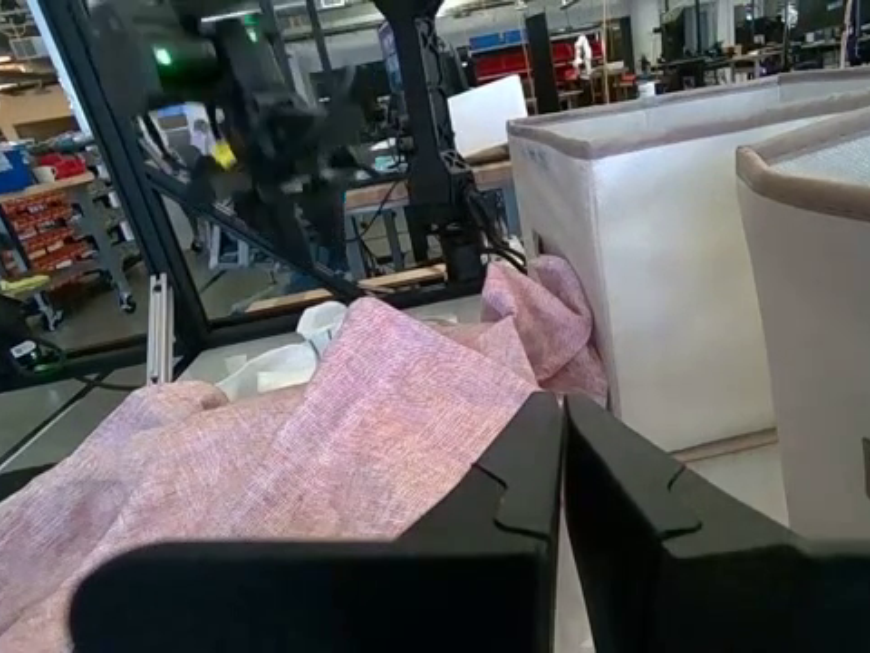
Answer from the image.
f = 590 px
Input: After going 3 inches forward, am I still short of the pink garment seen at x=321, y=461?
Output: yes
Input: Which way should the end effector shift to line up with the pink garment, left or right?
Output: left
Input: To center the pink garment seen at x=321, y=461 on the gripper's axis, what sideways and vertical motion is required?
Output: left 3.9 inches and down 4.1 inches
